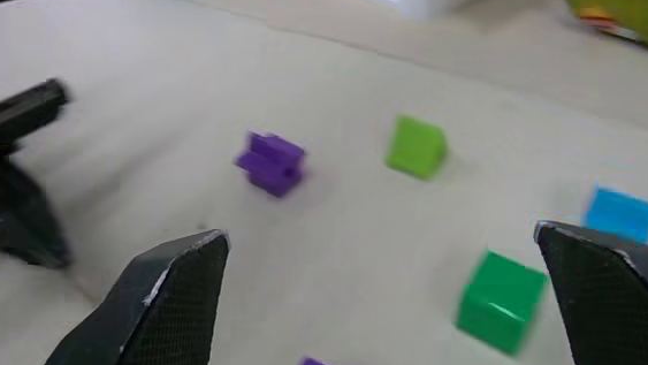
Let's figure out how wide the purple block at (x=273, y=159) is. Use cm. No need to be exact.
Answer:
Maybe 4cm.
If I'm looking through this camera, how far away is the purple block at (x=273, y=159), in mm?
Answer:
I'd say 265mm.
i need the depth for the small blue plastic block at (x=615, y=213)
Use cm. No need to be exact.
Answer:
That's 21cm.
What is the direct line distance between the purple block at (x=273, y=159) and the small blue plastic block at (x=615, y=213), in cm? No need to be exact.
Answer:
My estimate is 18cm.
